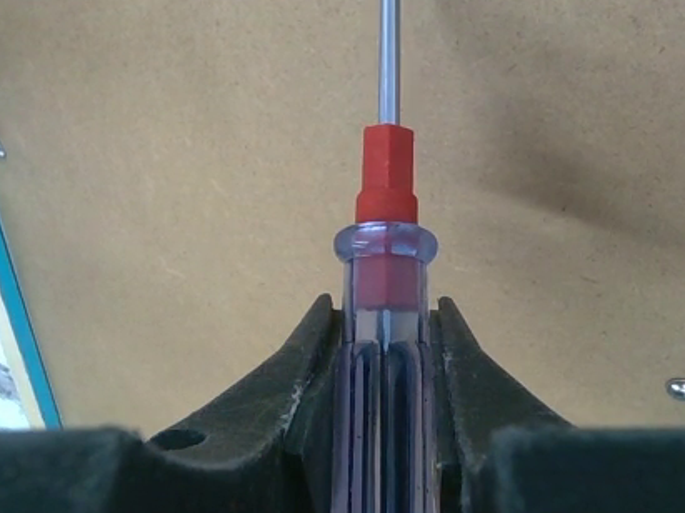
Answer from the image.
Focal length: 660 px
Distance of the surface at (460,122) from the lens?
about 7.0in
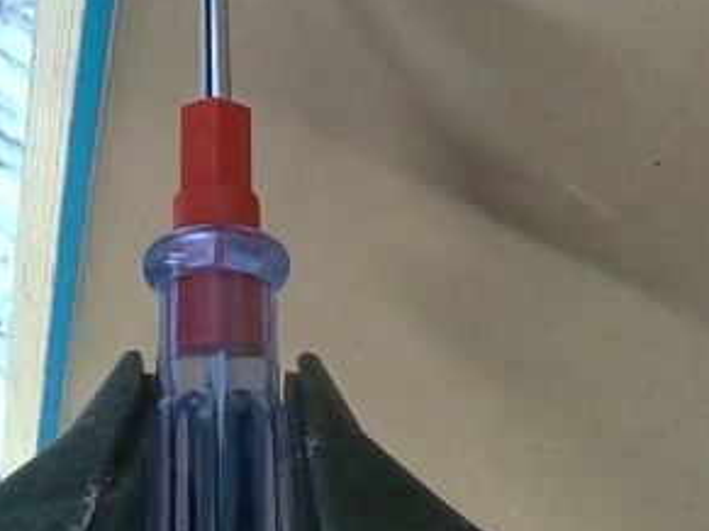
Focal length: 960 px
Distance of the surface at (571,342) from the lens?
about 7.2in
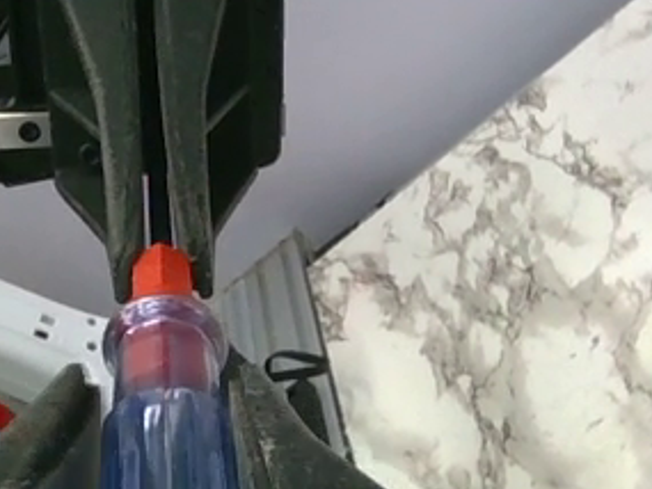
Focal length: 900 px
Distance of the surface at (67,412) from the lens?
about 4.4in
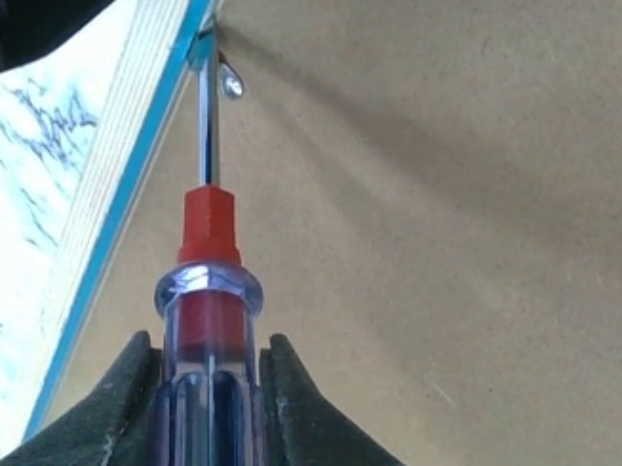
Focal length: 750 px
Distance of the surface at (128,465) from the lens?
about 3.2in
